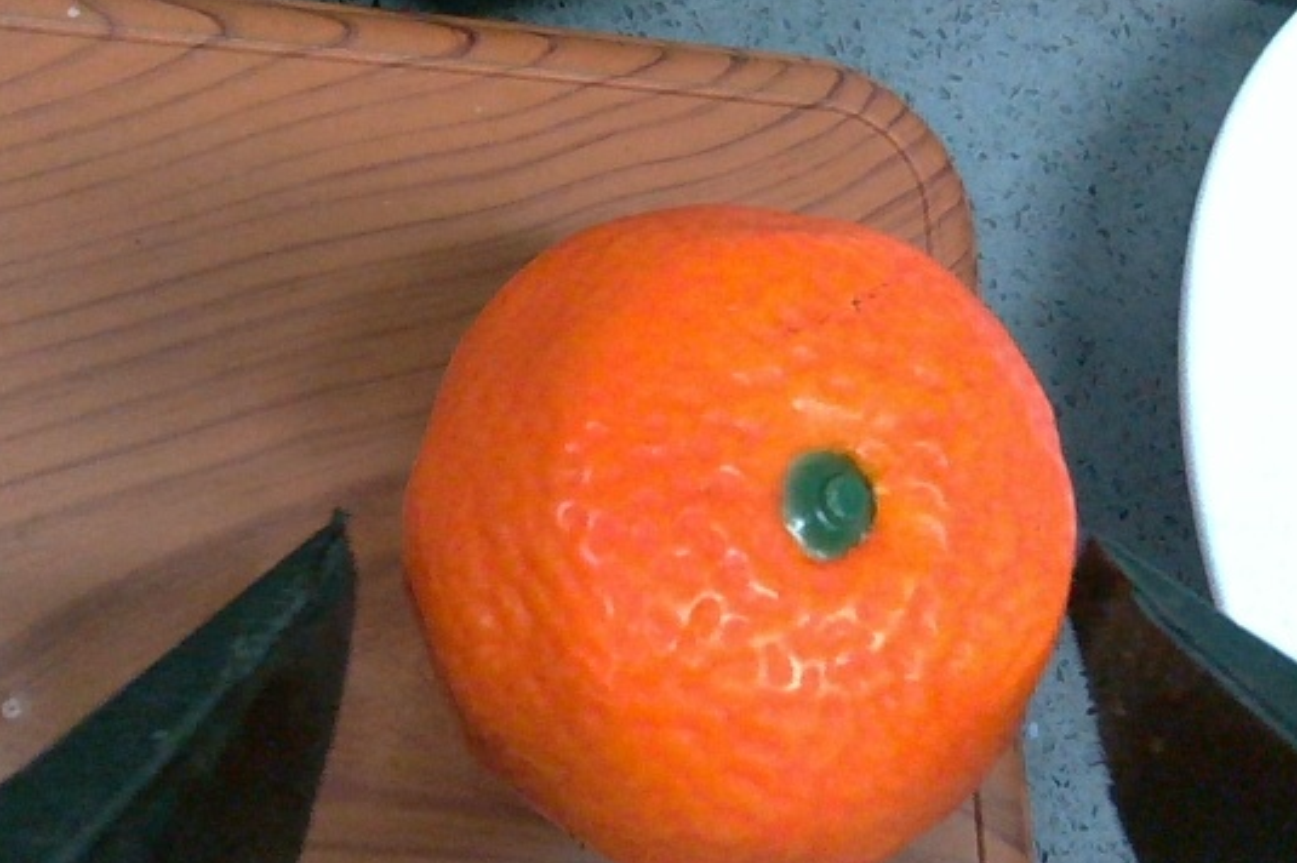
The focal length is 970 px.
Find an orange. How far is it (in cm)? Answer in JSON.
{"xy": [740, 534], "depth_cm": 7.8}
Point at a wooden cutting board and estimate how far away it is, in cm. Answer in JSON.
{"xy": [107, 330], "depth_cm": 13.7}
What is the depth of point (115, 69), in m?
0.14
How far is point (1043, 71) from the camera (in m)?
0.20
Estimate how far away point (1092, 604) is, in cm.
9.7
